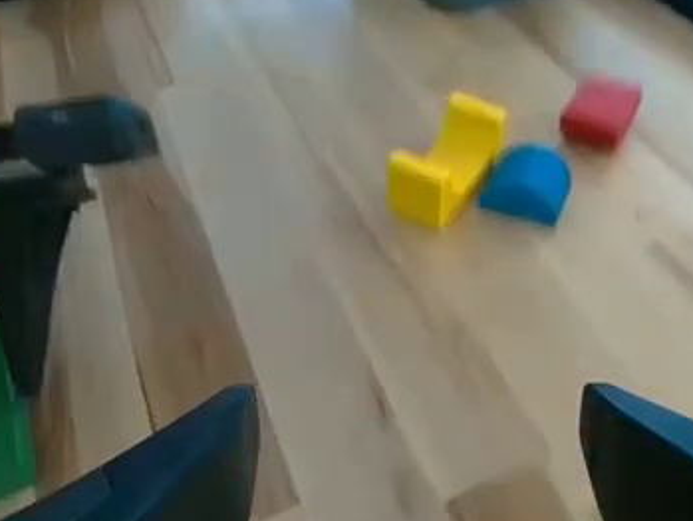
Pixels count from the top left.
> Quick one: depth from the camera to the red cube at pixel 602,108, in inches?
12.5
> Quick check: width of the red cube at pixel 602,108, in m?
0.032
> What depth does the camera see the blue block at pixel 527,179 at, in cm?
28.8
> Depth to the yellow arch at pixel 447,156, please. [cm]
31.2
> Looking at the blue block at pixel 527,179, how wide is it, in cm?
3.7
